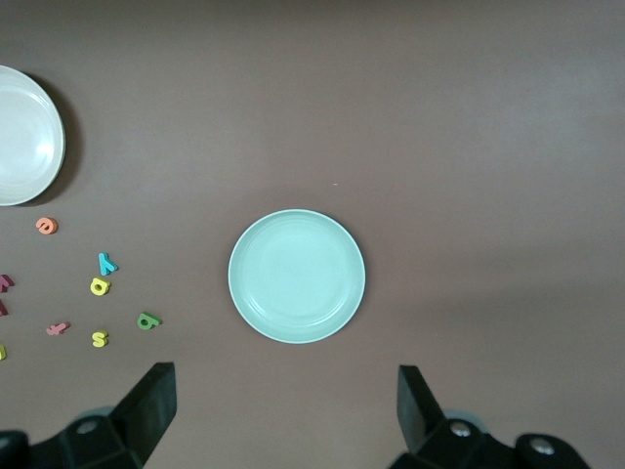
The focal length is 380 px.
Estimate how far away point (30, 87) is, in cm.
53.6
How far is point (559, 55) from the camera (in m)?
0.515
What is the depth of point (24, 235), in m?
0.585
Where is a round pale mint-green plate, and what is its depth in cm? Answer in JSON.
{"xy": [296, 269], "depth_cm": 56.7}
